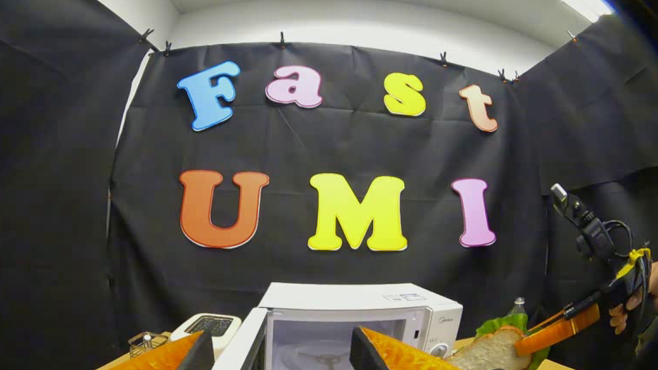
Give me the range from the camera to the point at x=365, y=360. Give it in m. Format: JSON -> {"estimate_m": 0.109}
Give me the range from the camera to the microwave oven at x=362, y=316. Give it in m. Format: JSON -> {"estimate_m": 0.431}
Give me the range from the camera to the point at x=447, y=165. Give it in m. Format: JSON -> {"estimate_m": 1.015}
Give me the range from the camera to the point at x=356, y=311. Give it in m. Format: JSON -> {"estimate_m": 0.432}
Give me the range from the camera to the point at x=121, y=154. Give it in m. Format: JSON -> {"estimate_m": 0.784}
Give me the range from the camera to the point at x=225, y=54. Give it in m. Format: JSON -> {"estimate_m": 1.055}
